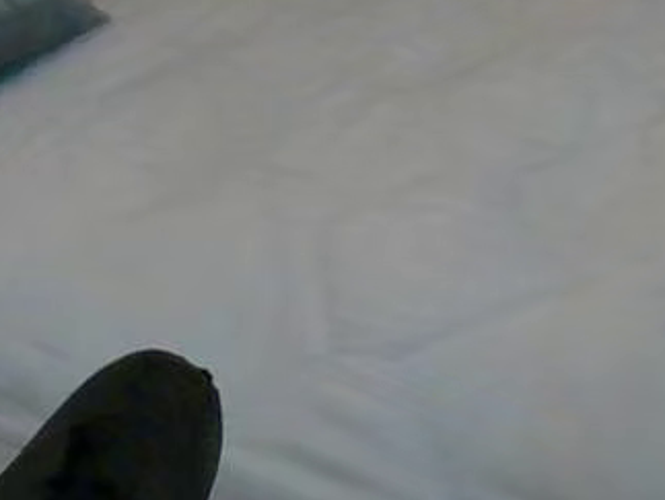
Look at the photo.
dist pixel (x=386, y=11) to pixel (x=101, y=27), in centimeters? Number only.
34.0
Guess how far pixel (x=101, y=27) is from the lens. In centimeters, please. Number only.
86.3
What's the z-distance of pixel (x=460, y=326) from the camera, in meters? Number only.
0.341
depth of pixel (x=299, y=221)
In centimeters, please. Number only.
44.3
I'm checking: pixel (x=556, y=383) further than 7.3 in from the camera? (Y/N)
Y
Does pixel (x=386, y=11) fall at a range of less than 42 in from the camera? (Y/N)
Y
